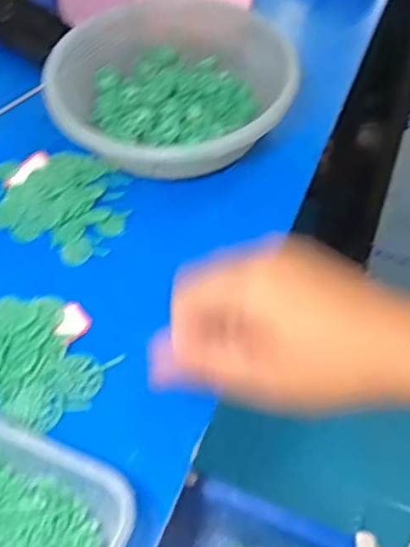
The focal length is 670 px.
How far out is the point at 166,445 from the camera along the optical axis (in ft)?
1.277

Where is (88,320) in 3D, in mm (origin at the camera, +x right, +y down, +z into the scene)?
(-75, 29, 435)

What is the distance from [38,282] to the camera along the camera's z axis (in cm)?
45.2

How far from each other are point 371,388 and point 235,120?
11.45 inches

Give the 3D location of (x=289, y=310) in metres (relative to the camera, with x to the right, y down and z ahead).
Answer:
(0.037, 0.016, 0.299)

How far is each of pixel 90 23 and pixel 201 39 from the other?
3.68 inches

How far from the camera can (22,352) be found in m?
0.413

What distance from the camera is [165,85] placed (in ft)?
1.778

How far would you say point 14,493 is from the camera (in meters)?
0.357

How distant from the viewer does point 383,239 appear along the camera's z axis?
1.045 meters

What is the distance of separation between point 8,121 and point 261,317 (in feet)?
1.116

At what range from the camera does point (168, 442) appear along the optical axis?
390mm

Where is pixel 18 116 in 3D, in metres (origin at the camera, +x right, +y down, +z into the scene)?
(-0.155, -0.131, 0.550)

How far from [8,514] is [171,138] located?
0.926 ft

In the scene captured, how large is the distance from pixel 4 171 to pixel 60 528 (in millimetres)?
276

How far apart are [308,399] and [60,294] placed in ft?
0.676

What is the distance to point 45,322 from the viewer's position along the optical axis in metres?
0.429

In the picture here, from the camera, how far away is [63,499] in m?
0.359
